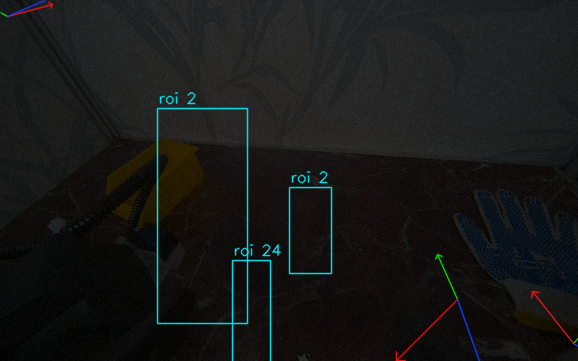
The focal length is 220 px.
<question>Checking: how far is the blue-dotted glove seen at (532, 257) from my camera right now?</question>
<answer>31.4 centimetres</answer>
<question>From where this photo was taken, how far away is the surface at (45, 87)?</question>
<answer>57.9 centimetres</answer>
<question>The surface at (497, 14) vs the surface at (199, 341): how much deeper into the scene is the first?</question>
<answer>7.6 centimetres</answer>
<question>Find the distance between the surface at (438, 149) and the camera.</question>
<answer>50.9 centimetres</answer>
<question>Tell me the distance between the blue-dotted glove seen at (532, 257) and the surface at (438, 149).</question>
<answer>25.6 centimetres</answer>
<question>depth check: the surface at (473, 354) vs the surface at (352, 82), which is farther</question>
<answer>the surface at (352, 82)</answer>
